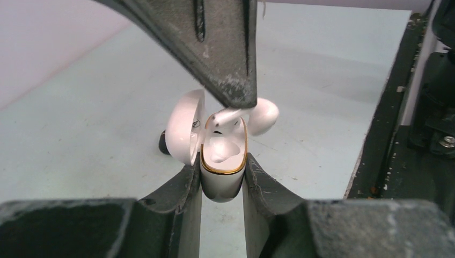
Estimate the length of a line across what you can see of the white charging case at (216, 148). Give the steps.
True span ≈ 4.7 cm
Edge pixels: (177, 103), (242, 178)
Span in pixels = √((242 − 177)² + (178 − 103)²) = 99 px
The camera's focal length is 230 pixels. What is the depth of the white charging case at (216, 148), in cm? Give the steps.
Distance from the camera = focal length × true span / span in pixels = 230 × 4.7 / 99 = 10.9 cm
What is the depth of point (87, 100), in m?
0.483
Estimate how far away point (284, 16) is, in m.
0.555
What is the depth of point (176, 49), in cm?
9.4
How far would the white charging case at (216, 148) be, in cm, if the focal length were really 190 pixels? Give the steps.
Distance from the camera = focal length × true span / span in pixels = 190 × 4.7 / 99 = 9.0 cm
